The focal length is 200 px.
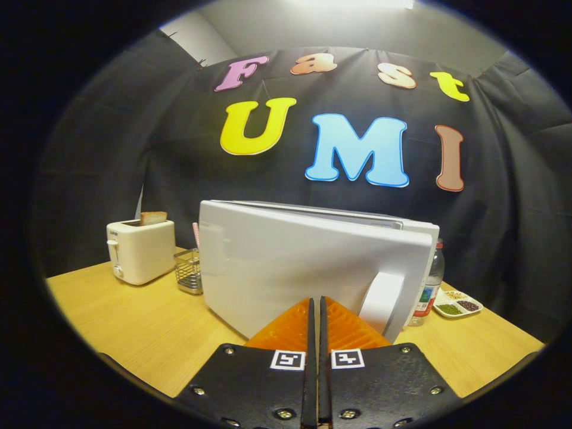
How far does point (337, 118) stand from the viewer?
617mm

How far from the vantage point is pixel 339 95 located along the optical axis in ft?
2.05

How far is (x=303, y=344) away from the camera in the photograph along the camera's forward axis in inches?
3.04

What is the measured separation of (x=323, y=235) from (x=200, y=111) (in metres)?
0.99

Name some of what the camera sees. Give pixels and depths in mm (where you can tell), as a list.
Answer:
- white toaster [140,250]
- plastic bottle [431,286]: 262 mm
- small wire basket [189,271]
- microwave [313,262]: 158 mm
- wooden table [128,322]
- small divided dish [458,302]: 305 mm

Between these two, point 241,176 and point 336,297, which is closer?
point 336,297

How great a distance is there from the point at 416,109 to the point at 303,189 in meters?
0.59

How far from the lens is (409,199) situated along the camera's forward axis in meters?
0.55

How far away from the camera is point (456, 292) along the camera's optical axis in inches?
14.21

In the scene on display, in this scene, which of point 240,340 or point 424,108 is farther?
point 424,108

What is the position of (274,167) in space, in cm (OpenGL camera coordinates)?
(-4.5, 18.9, -67.4)

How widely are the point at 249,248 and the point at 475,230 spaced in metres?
0.79

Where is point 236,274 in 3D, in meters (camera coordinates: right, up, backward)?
(-0.065, -0.085, -0.233)

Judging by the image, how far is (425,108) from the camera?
52.4 centimetres

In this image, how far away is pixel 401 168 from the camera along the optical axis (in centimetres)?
54.7

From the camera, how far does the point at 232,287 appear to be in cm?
24.6

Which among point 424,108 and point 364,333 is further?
point 424,108

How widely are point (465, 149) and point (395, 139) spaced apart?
319mm
